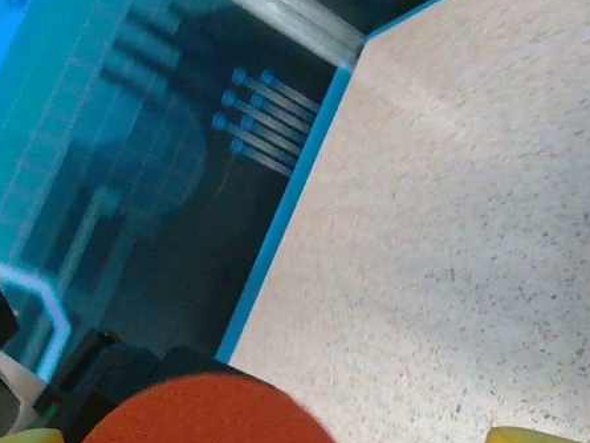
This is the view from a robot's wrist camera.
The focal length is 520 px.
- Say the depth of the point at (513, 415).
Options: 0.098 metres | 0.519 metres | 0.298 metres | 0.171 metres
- 0.298 metres
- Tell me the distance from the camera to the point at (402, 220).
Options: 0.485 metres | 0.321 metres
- 0.485 metres
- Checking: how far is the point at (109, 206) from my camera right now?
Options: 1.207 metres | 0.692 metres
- 0.692 metres
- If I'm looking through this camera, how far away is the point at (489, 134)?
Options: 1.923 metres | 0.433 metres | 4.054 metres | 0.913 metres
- 0.433 metres
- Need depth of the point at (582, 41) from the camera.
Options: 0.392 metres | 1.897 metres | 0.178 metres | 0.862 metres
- 0.392 metres
